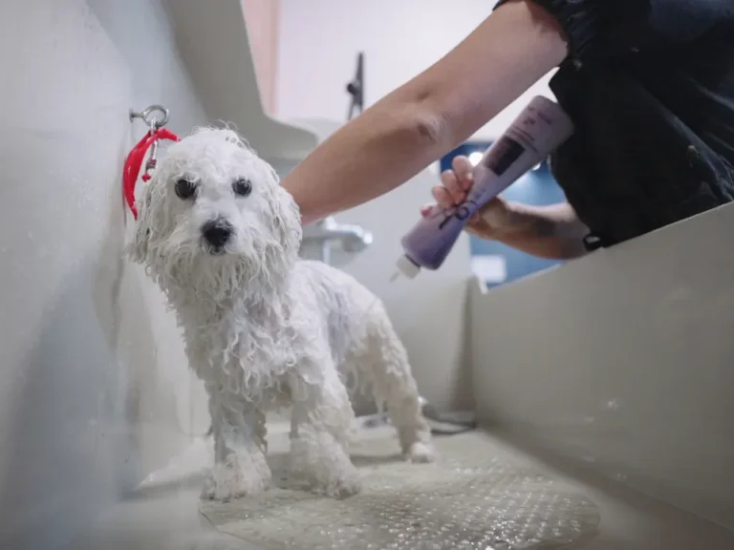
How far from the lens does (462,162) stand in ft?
2.57

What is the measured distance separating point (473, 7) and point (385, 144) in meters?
0.42

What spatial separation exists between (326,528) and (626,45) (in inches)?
20.1

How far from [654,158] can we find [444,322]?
69cm

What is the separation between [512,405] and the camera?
0.96 metres

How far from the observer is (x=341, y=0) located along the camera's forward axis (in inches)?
46.0

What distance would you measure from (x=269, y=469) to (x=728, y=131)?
0.59 meters

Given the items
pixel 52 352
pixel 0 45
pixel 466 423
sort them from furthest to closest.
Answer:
pixel 466 423 → pixel 52 352 → pixel 0 45

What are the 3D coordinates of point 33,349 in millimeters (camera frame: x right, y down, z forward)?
(-230, 51, 390)

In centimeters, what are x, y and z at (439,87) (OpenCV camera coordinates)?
(6, -16, 51)

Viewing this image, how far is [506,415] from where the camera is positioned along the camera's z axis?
990mm

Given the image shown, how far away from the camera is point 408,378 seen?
835 millimetres

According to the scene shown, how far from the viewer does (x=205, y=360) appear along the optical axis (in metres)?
0.56

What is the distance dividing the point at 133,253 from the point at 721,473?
1.71ft

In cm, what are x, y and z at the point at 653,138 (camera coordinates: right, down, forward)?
(29, -14, 61)

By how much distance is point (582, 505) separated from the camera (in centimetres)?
53

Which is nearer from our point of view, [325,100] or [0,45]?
[0,45]

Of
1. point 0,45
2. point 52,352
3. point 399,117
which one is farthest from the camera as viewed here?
point 399,117

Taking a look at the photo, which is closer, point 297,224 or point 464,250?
point 297,224

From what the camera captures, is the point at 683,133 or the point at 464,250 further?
the point at 464,250

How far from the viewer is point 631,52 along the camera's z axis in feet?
1.92

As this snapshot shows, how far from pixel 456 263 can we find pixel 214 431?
82 cm

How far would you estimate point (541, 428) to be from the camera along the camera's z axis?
0.83 metres
